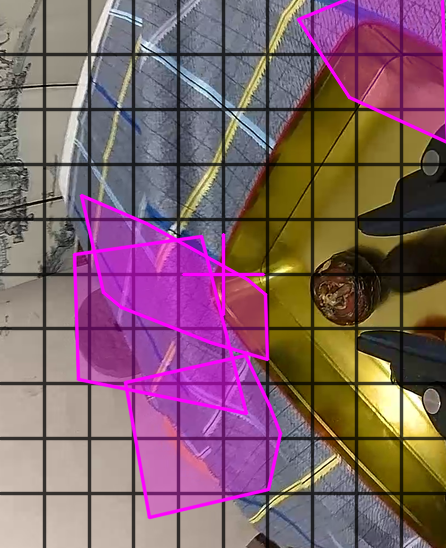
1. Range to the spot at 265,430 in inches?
10.8in.
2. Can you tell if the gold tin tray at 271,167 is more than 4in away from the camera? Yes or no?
Yes.
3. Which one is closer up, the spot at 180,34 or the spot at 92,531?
The spot at 180,34.
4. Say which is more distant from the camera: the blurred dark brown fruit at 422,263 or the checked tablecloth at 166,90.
The checked tablecloth.
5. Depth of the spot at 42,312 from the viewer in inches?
59.9in.
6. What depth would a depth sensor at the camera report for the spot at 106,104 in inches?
14.4in.
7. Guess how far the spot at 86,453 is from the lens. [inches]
49.6in.
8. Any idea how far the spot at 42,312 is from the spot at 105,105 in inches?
56.5in.
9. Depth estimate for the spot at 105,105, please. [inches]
14.6in.
